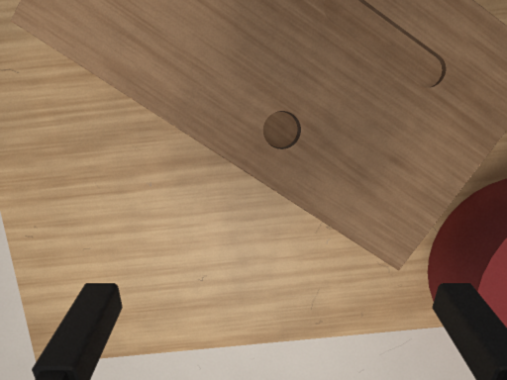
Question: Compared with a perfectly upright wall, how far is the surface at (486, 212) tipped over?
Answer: 0°.

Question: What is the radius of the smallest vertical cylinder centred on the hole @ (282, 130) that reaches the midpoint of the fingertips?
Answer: 0.047 m.

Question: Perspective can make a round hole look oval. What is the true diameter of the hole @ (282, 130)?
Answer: 0.018 m.

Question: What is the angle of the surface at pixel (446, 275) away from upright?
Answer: 0°.

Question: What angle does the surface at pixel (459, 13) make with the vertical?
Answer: 90°.

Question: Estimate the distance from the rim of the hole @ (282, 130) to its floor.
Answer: 0.013 m.

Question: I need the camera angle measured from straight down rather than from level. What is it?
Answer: 11°.

